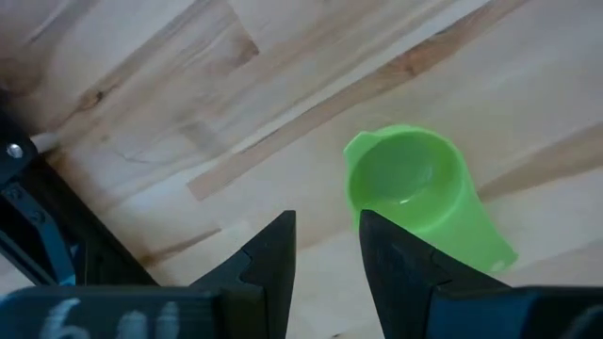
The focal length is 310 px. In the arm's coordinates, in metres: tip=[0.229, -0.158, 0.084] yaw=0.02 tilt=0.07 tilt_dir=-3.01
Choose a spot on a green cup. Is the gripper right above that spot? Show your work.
Green cup: pixel (420, 192)
Spot straight below the gripper: (329, 149)
Error right in the image ≈ 0.058 m
Error up in the image ≈ -0.023 m
Image right, in the arm's axes = (cos(yaw), sin(yaw)) = (cos(0.02), sin(0.02)) = (1.000, 0.020)
Image up, in the arm's axes = (-sin(yaw), cos(yaw)) = (-0.020, 1.000)
Move = error right * image right + error up * image up = 0.058 * (1.000, 0.020) + (-0.023) * (-0.020, 1.000) = (0.058, -0.022) m
Goal = tip + move = (0.229, -0.158) + (0.058, -0.022) = (0.287, -0.180) m
Distance to move = sqrt(0.058^2 + (-0.022)^2) = 0.062 m
Lined up (within 0.02 m)? 0.062 >= 0.02, so no
